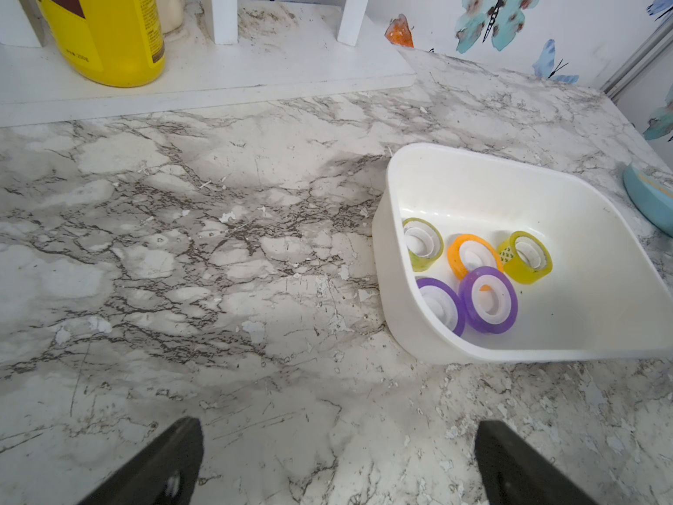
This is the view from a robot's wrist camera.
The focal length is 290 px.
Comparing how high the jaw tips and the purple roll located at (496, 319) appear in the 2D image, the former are lower.
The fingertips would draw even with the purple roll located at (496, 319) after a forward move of 13.9 cm.
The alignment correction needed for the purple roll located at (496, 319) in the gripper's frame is 13.2 cm right and 6.0 cm down.
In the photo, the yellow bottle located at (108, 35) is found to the left of the gripper.
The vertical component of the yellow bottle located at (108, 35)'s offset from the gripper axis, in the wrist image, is 13.0 cm up.
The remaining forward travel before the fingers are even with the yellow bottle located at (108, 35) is 18.7 cm.
